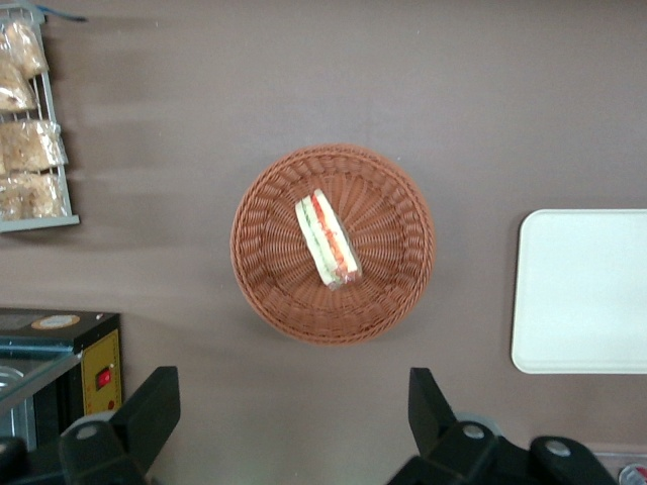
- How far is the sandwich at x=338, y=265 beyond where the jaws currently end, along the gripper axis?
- Still 32.8 cm.
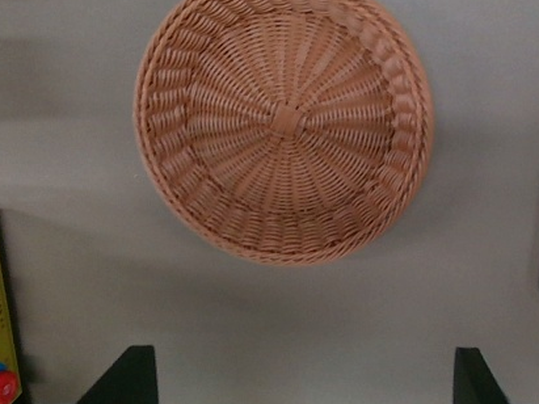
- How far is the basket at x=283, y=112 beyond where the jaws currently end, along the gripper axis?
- Still 38.2 cm.
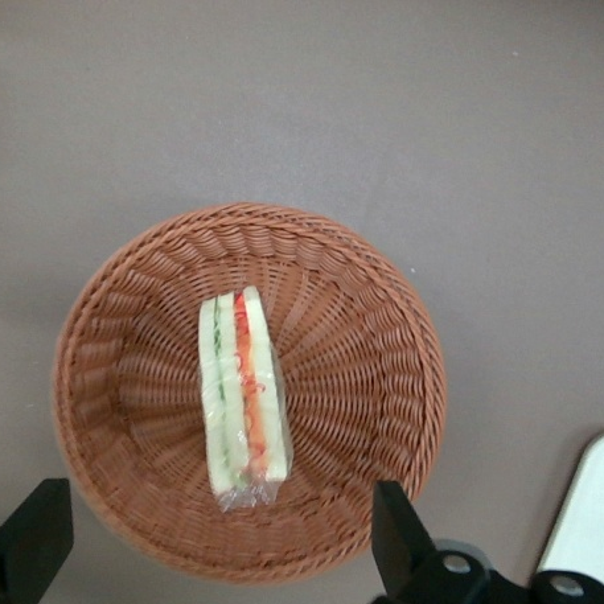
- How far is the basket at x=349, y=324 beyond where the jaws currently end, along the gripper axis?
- Still 25.3 cm.
